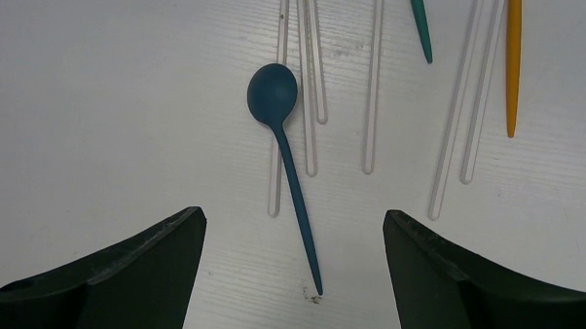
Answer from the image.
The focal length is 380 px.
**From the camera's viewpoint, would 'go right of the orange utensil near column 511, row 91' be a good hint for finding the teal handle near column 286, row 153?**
no

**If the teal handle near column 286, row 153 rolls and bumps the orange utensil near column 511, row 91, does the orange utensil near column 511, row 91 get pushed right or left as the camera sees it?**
right

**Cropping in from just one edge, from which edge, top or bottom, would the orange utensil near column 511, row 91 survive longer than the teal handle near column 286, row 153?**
bottom

